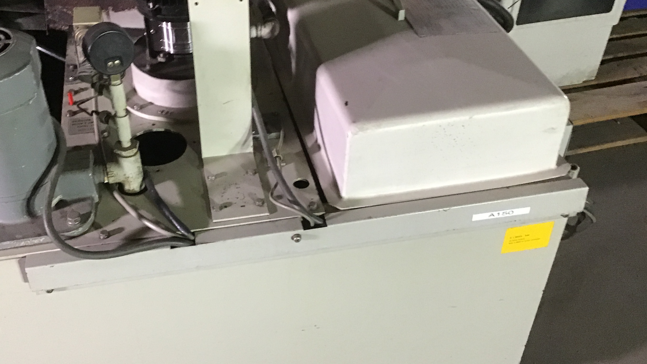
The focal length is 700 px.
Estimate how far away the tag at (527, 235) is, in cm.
108.4
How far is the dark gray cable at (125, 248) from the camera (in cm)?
90.9
